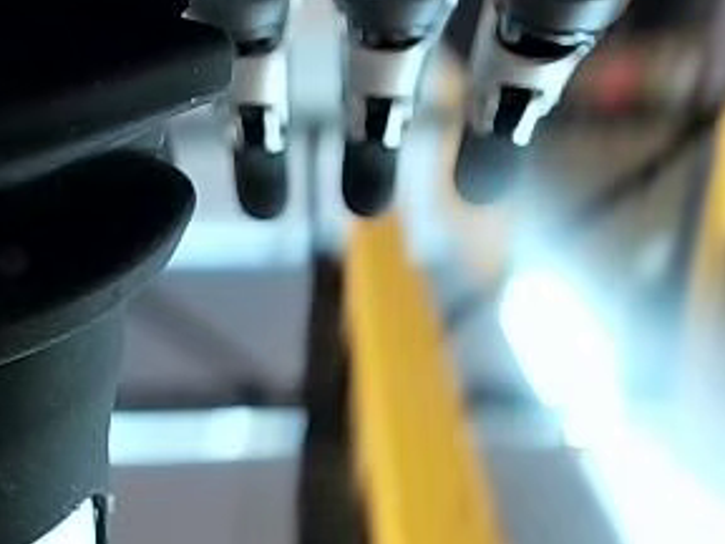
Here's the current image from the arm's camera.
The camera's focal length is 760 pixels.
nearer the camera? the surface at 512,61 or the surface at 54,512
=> surface at 54,512
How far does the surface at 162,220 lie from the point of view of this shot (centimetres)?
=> 7.2
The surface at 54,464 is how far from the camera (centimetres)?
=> 7.6
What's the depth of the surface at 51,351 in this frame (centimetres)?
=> 6.8
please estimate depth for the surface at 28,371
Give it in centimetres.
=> 6.8
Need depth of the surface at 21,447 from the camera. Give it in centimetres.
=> 7.2
